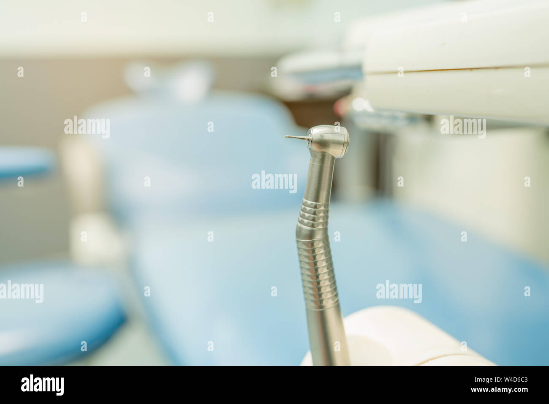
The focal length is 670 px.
### Depth ordering question: point (395,330) in front of point (445,76) relative to the camera? Format: JSON
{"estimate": false}

### how much behind point (542,32) is the metal dental drill near (320,247)
(Unit: millimeters) Format: JSON
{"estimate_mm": 36}

### If you measured straight from the metal dental drill near (320,247) to the handpiece head near (327,140) with a ruler, what would you get (millimeters)? Format: JSON
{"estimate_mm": 37}

